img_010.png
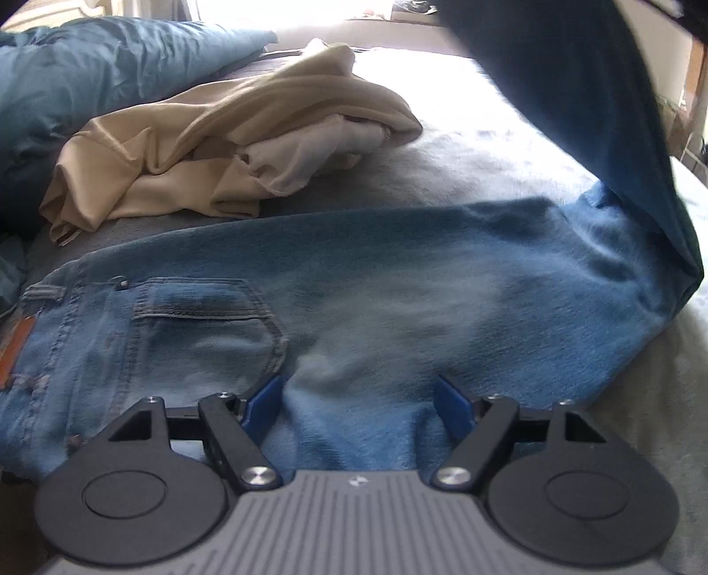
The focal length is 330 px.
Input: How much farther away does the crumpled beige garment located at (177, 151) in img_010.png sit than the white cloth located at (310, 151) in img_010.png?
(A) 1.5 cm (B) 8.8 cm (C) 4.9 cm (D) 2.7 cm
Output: C
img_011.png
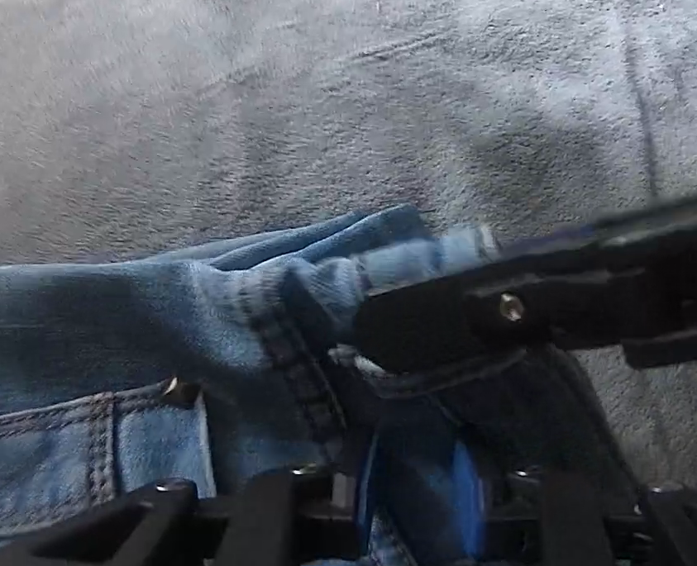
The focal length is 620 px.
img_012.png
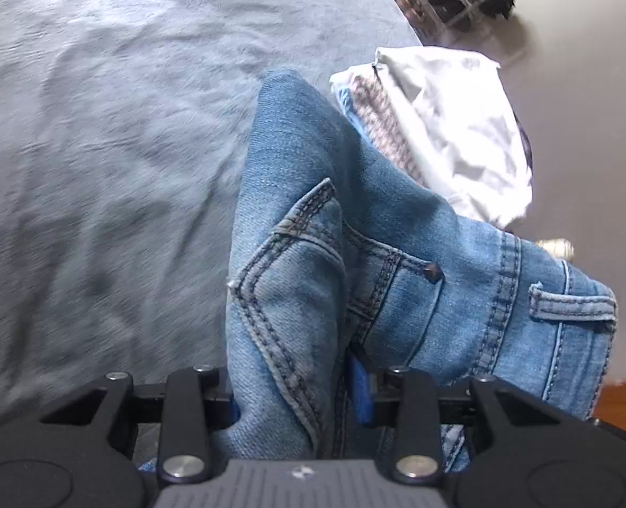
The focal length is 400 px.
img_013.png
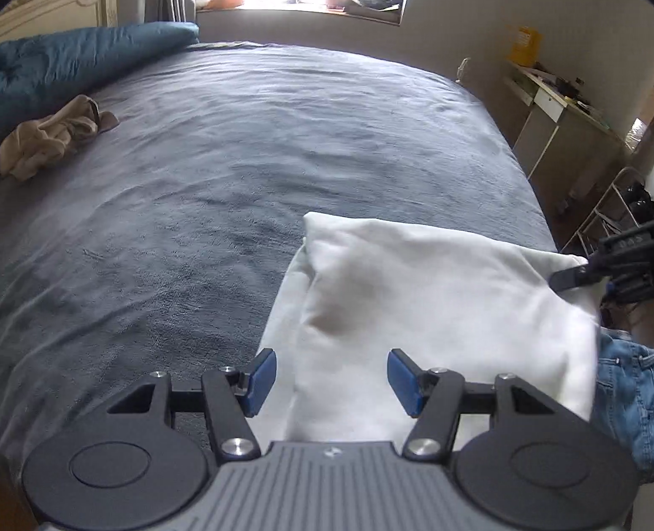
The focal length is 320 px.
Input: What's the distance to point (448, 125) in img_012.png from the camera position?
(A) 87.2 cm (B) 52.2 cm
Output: B
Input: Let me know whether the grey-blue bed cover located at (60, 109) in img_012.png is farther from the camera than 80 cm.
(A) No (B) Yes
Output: A
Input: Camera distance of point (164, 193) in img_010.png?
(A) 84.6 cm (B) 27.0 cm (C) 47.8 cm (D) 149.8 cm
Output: B
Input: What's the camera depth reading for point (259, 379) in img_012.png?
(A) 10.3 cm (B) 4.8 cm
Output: A
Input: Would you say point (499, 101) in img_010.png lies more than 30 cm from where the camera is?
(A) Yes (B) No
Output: A
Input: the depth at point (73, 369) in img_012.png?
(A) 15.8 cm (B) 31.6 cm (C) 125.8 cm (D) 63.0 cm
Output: B
